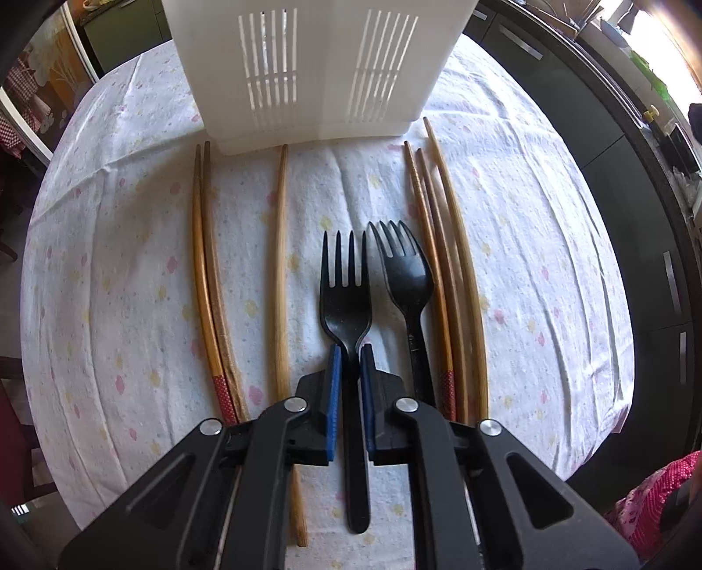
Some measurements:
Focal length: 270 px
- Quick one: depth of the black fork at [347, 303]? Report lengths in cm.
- 13.3cm
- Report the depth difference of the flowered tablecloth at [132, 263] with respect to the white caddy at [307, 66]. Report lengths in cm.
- 2.8cm
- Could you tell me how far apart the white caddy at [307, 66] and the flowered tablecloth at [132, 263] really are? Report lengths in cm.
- 14.5cm
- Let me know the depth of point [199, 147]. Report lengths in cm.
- 14.3cm
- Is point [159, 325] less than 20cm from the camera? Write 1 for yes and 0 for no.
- 1
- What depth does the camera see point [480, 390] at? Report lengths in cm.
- 13.2cm
